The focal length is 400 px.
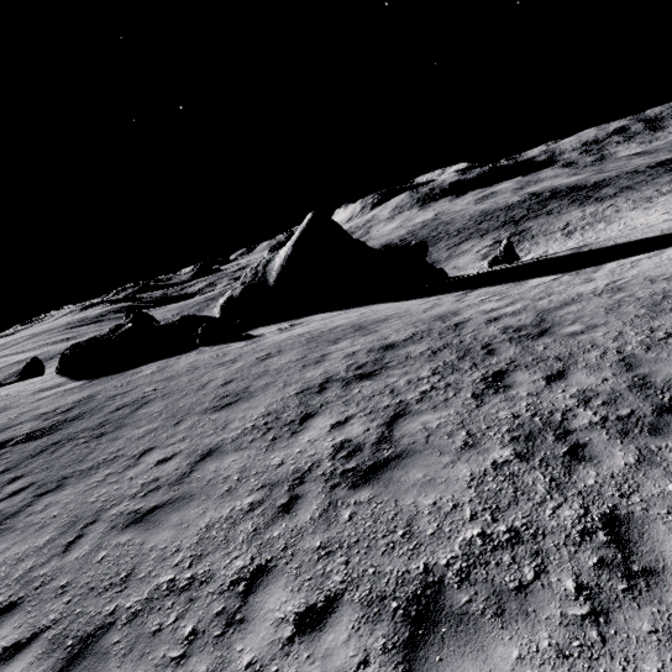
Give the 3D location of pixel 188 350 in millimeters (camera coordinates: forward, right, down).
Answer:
(21870, -8296, 859)

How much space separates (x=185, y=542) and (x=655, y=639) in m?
5.59

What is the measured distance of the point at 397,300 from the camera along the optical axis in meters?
20.1

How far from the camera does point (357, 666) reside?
3.48 m

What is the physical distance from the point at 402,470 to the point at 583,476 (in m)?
2.35

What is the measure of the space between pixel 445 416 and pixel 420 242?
3819 cm

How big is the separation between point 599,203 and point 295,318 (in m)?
49.8

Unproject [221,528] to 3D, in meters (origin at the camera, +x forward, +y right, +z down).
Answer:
(5.87, -1.77, 2.98)

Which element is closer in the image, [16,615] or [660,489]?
[660,489]

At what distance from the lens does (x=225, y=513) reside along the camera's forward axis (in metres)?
6.20

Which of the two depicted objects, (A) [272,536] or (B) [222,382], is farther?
(B) [222,382]

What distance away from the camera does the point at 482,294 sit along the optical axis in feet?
51.2

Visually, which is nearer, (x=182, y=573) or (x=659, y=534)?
(x=659, y=534)

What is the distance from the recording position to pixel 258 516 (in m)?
5.88

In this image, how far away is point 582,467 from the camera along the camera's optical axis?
16.5 ft

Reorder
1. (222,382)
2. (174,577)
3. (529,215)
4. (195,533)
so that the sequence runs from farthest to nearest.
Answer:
(529,215) → (222,382) → (195,533) → (174,577)

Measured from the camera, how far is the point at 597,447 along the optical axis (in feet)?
17.4

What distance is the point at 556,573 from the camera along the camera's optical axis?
12.5 feet

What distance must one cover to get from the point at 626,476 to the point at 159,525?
6.80 m

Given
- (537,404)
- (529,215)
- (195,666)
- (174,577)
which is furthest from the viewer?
(529,215)

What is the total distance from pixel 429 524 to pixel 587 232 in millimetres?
45335

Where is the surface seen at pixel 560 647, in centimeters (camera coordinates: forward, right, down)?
(321, 187, 261)

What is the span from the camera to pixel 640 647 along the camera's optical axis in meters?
3.07
